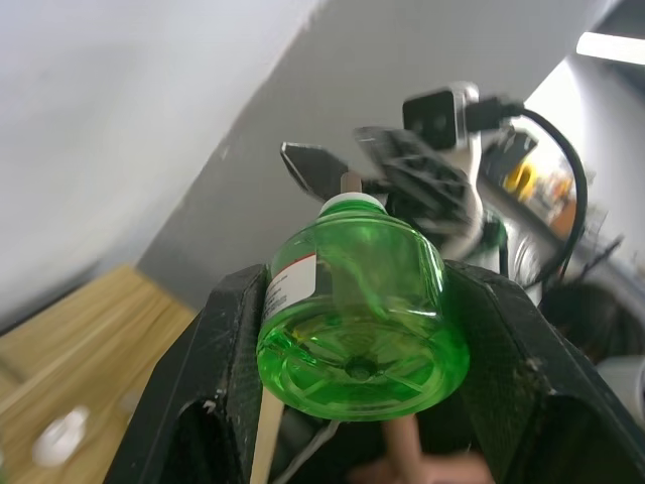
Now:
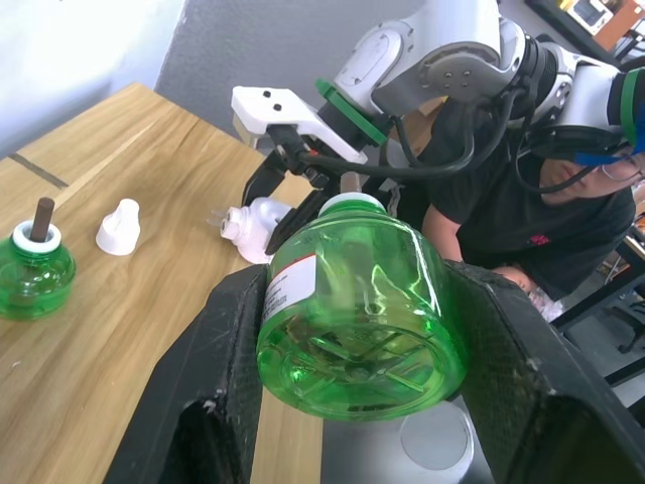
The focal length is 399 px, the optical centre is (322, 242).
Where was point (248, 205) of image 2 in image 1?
hidden
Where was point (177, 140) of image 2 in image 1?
[146, 325]
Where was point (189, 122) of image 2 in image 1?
[162, 304]
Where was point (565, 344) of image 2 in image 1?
on the gripper
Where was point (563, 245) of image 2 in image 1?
hidden
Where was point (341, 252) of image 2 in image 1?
moved
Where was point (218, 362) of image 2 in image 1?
on the gripper
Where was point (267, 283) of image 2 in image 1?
on the gripper
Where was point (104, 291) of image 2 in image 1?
out of view
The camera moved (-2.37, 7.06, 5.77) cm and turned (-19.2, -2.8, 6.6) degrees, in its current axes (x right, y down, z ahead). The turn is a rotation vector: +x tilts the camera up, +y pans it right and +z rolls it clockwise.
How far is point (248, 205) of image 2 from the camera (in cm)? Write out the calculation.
Match in image 1: hidden, so can't triangulate
Estimated depth ≈ 34.9 cm
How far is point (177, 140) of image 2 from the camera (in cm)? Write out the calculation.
Match in image 1: (146, 325)
Lens distortion: small
Corrected for the turn = (146, 325) rotated by (19.2, 2.8, -6.6) degrees = (175, 208)
Shift in y = 208 − 140 = 68 px
Pixels from centre = 208 − 242 = -34 px
Depth = (focal length × move down − pixels from centre × move ahead) ÷ shift = (399 × 7.06 − (-34) × 5.77) ÷ 68 = (2816.94 − (-196.18)) ÷ 68 = 3013.12 ÷ 68 = 44.3 cm
